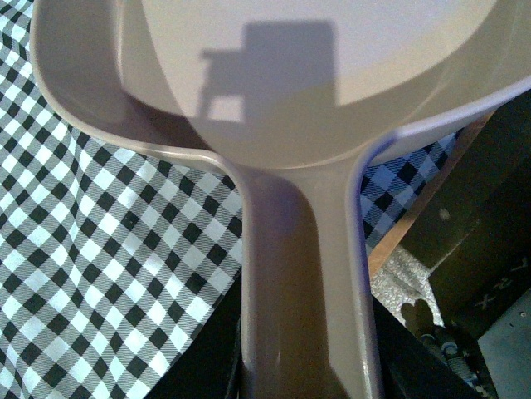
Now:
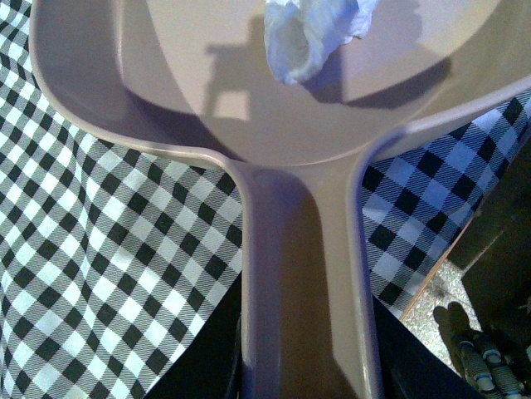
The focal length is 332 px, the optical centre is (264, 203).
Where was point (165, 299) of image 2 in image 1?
[166, 283]
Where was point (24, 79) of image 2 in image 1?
[24, 59]
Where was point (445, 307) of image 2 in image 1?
[412, 303]
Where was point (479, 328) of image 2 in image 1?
[441, 324]
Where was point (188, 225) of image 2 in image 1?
[192, 215]
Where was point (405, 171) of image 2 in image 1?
hidden
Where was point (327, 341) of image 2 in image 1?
on the gripper
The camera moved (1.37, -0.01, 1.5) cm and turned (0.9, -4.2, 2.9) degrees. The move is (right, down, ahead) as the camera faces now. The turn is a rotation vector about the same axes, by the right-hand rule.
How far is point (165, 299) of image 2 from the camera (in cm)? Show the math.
Same point in image 1: (166, 283)
Lens distortion: small
With the camera's turn undone = (166, 283) rotated by (-0.9, 4.2, -2.9) degrees = (196, 291)
Disparity in x = 196 − 165 = 31 px
Pixels from centre = 196 − 264 = -68 px
Depth = (focal length × move right − pixels from centre × move ahead) ÷ disparity = (332 × 1.37 − (-68) × 1.5) ÷ 31 = (454.84 − (-102)) ÷ 31 = 556.84 ÷ 31 = 18.0 cm
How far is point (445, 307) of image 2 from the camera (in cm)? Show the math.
Same point in image 1: (412, 303)
Lens distortion: small
With the camera's turn undone = (412, 303) rotated by (-0.9, 4.2, -2.9) degrees = (448, 304)
Disparity in x = 448 − 445 = 3 px, too small to triangulate
Depth by eye ≈ 57.5 cm
